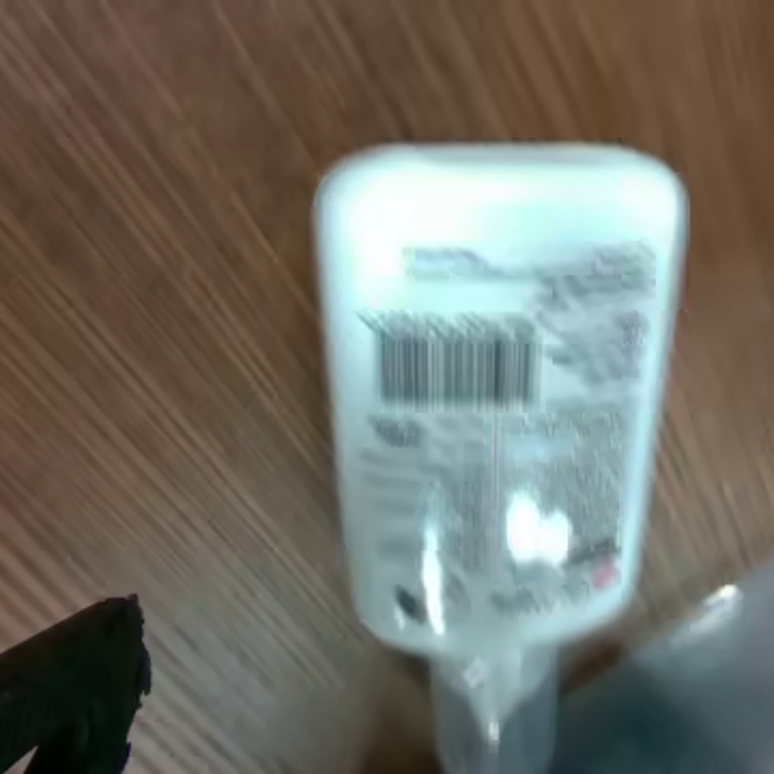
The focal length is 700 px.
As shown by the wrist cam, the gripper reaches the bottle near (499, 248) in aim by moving up.
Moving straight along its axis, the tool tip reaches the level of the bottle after 4 centimeters.
